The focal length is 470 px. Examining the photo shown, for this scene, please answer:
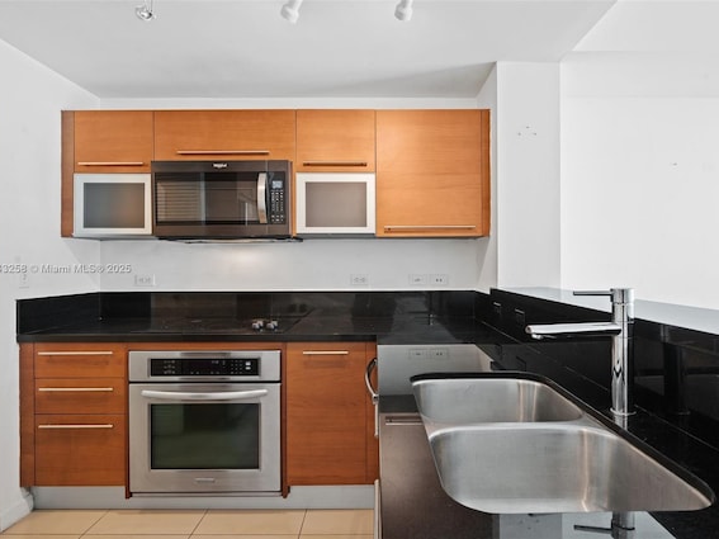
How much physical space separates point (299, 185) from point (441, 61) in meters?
0.99

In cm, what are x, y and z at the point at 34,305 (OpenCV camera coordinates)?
(-165, 18, 244)

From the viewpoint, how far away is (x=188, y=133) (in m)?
2.66

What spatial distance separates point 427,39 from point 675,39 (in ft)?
4.03

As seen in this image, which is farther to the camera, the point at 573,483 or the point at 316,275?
the point at 316,275

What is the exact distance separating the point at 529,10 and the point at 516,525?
78.3 inches

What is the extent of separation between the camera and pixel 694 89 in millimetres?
2765

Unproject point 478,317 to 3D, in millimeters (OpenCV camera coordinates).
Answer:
(722, 291, 2807)

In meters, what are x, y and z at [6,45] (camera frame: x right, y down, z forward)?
(-1.67, -1.06, 2.27)

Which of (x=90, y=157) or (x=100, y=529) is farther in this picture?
(x=90, y=157)

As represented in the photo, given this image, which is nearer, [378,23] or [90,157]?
[378,23]

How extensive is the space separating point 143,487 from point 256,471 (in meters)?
0.56

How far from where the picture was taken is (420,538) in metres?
0.59

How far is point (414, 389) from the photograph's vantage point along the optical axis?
1.34 metres

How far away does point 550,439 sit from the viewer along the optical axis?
100cm

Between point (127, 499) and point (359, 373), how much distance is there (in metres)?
1.32

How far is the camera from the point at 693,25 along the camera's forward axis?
2143 mm

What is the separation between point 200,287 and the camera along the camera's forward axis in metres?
2.99

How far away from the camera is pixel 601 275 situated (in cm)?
285

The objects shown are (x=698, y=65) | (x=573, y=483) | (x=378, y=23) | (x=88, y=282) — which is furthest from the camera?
(x=88, y=282)

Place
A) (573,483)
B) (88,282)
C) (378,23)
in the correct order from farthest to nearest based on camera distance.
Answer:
1. (88,282)
2. (378,23)
3. (573,483)

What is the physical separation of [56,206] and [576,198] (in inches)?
119

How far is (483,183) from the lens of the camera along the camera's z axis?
2629 millimetres
